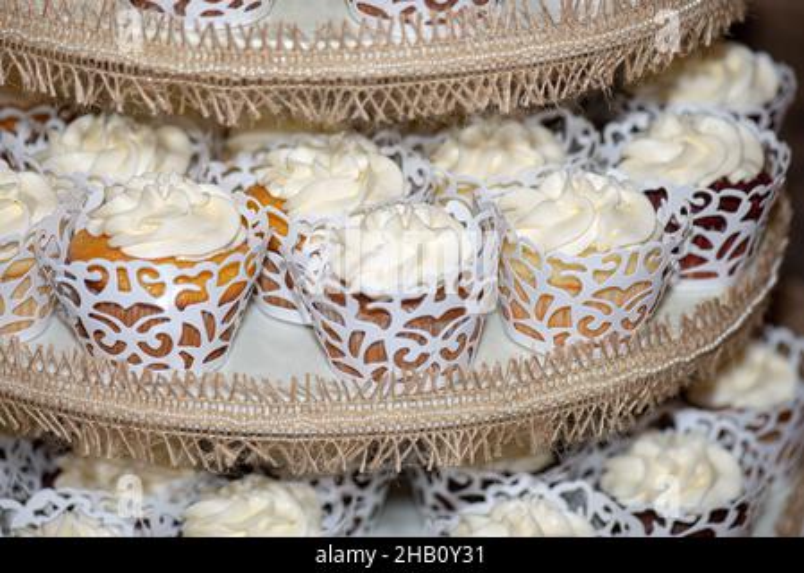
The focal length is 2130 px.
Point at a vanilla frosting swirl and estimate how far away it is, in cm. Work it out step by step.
Pixel: (167, 219)
Opposite edges: (90, 213), (242, 222)
Size in pixels = √((242 − 90)² + (222 − 213)²) = 152 px
True size ≈ 5.8 cm
Depth = focal length × true size ÷ size in pixels = 2130 × 5.8 ÷ 152 = 81.3 cm
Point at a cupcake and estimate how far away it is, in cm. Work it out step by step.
Pixel: (158, 271)
Opposite edges: (58, 292), (264, 248)
Size in pixels = √((264 − 58)² + (292 − 248)²) = 211 px
True size ≈ 8.0 cm
Depth = focal length × true size ÷ size in pixels = 2130 × 8.0 ÷ 211 = 80.8 cm
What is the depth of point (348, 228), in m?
0.81
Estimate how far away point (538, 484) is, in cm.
94.0
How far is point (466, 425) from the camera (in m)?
0.81
